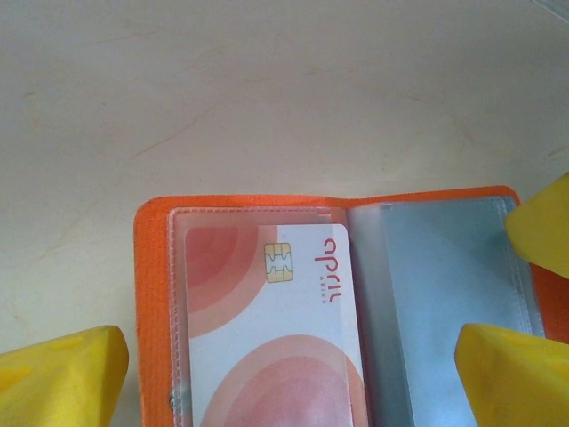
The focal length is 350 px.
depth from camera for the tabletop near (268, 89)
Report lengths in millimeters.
About 139 millimeters.
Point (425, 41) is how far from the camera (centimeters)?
About 15.1 centimeters.
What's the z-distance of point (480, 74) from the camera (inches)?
About 6.0 inches.
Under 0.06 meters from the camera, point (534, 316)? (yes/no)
No.
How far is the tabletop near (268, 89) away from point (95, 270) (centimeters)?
About 9.2 centimeters.
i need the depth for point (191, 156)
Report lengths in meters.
About 0.130 meters.
